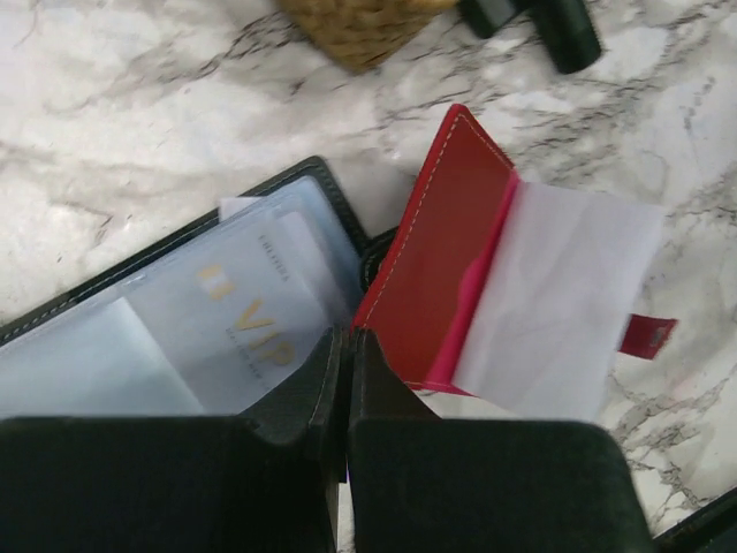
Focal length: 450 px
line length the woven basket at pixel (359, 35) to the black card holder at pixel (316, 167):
4.9 cm
